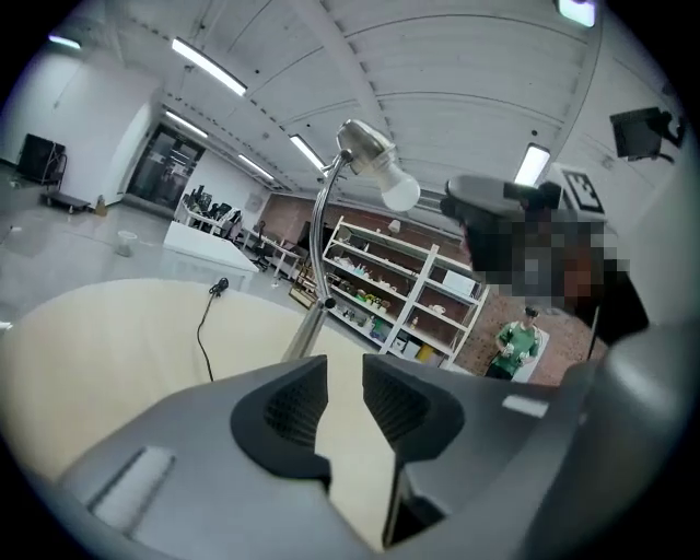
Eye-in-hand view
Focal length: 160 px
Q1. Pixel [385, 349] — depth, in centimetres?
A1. 263.4

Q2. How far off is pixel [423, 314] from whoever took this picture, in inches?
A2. 119.8

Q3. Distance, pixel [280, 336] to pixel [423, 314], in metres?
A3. 3.134

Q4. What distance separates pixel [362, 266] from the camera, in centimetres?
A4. 333.6

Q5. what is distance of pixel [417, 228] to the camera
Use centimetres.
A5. 342.4

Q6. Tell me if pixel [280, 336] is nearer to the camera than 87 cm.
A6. Yes

